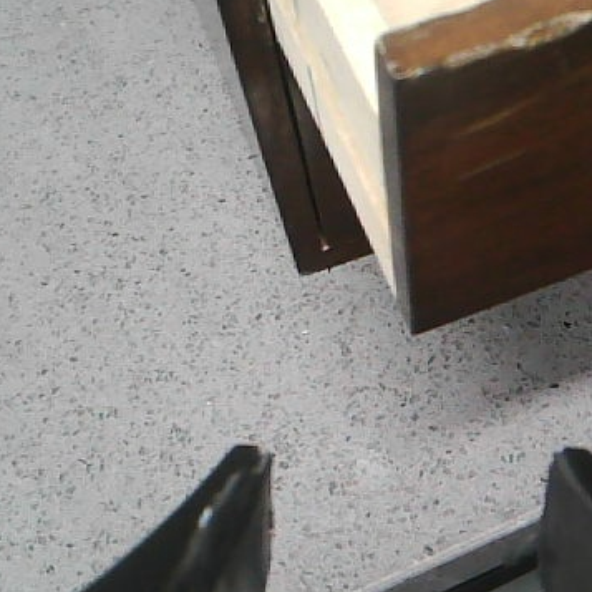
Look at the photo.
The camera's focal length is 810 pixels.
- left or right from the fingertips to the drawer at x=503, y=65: right
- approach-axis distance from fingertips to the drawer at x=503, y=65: 0.023 m
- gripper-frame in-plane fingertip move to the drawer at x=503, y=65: right 0.014 m / up 0.058 m
